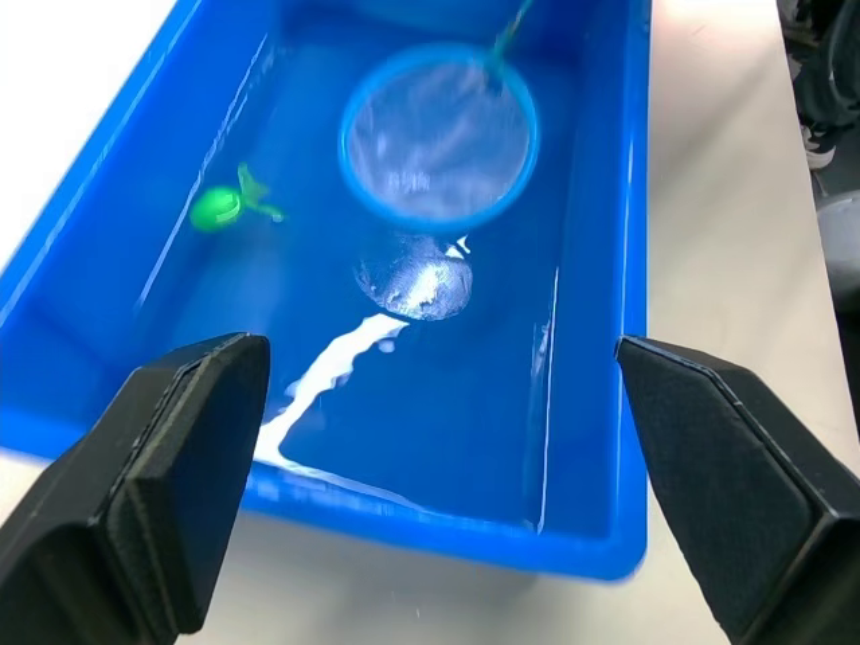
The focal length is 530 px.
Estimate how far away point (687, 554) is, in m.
0.078
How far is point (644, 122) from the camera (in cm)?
17.8
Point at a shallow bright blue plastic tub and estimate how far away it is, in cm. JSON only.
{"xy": [464, 386], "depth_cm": 19.3}
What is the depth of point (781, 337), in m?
0.219
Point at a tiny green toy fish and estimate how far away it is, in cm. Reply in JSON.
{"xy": [219, 207], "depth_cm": 21.1}
